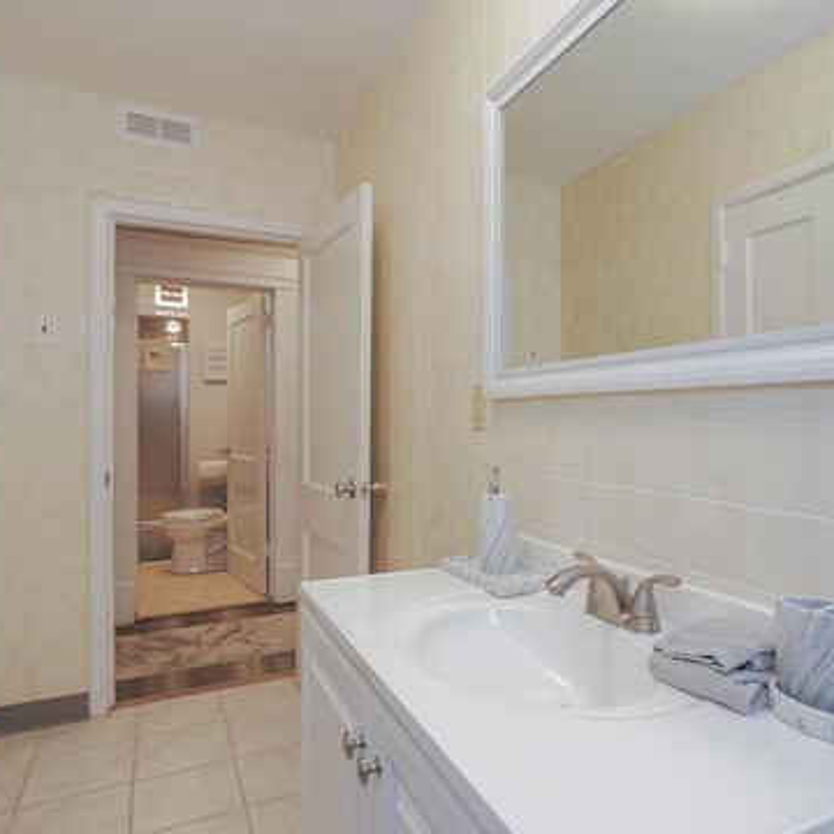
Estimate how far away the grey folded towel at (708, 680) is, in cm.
76.0
